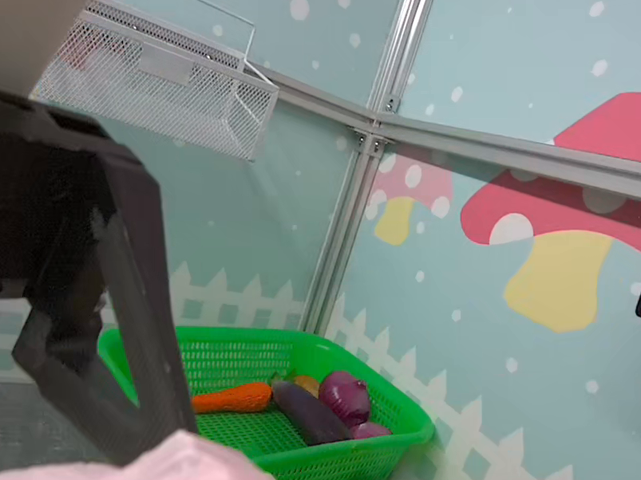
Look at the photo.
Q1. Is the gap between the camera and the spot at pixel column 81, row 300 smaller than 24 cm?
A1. Yes

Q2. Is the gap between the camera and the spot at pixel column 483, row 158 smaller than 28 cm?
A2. No

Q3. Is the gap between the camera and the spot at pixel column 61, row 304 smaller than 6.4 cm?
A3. No

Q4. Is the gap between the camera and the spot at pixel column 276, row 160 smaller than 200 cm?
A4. Yes

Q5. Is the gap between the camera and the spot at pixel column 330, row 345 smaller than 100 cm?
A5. Yes

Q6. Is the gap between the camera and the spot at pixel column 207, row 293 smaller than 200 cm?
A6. Yes

